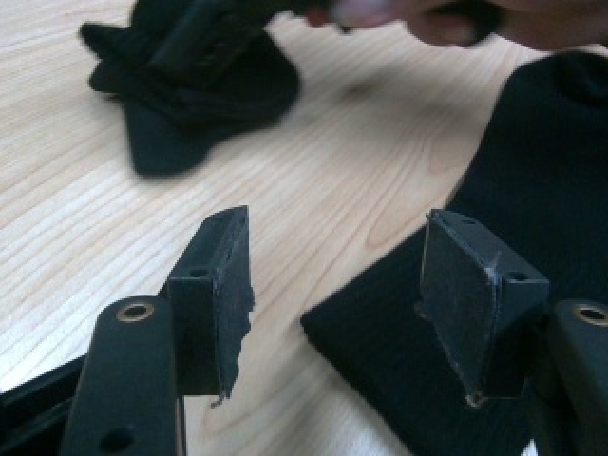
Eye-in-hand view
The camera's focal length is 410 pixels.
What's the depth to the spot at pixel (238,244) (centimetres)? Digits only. 9.2
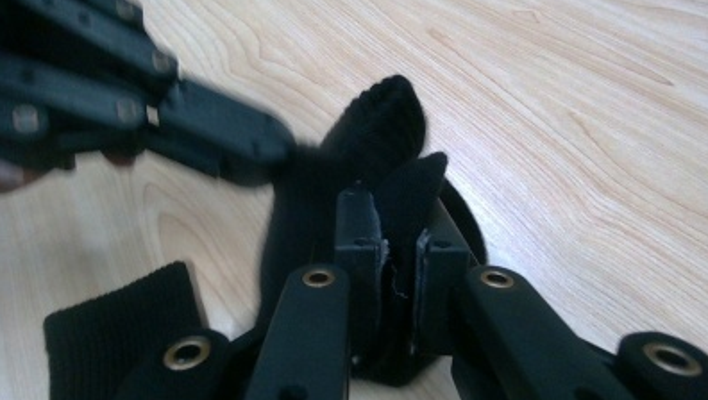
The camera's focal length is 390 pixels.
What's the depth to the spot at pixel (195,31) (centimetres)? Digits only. 32.7
